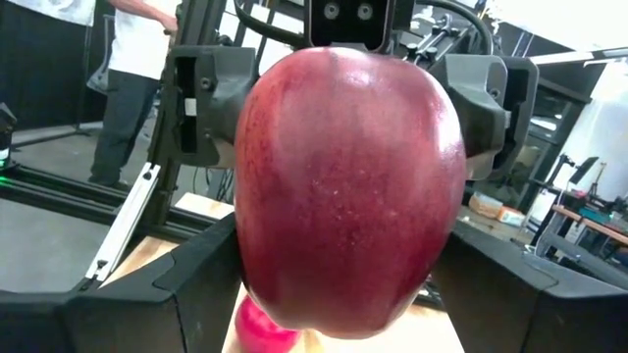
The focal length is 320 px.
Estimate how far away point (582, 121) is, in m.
3.97
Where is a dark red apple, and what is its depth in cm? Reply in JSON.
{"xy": [349, 148], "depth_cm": 6.8}
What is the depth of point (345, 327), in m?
0.08
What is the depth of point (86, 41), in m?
2.84
